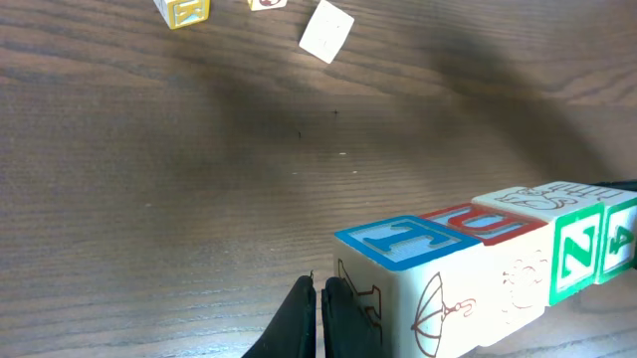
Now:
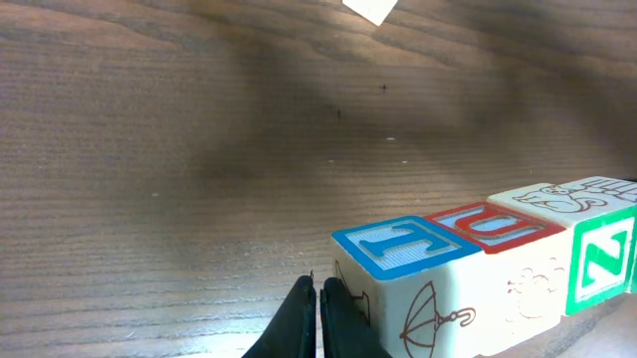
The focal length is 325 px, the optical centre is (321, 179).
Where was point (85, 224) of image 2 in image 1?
[88, 231]
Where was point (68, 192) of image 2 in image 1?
[73, 205]
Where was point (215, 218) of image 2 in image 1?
[199, 223]
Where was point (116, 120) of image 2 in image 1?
[114, 145]
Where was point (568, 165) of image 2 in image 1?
[490, 171]
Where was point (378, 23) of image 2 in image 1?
[329, 61]
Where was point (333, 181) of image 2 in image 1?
[297, 189]
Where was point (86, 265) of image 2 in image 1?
[89, 266]
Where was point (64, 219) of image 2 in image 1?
[70, 228]
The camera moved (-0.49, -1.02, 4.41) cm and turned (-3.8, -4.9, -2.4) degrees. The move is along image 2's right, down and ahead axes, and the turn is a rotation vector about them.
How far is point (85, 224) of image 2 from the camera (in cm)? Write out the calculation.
In image 1: (88, 231)
Lens distortion: small
Without the rotation = (88, 231) rotated by (3.8, 4.9, 2.4) degrees = (128, 198)
Shift in x = 128 - 85 = 43 px
Pixels from centre = 128 - 321 = -193 px
Depth = (focal length * move right - pixels from centre * move ahead) / shift = (325 * (-0.49) - (-193) * 4.41) / 43 = (-159.25 - (-851.13)) / 43 = 691.88 / 43 = 16.1 cm
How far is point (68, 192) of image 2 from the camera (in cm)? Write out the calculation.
In image 1: (73, 205)
Lens distortion: small
Without the rotation = (73, 205) rotated by (3.8, 4.9, 2.4) degrees = (114, 173)
Shift in x = 114 - 68 = 46 px
Pixels from centre = 114 - 321 = -207 px
Depth = (focal length * move right - pixels from centre * move ahead) / shift = (325 * (-0.49) - (-207) * 4.41) / 46 = (-159.25 - (-912.87)) / 46 = 753.62 / 46 = 16.4 cm
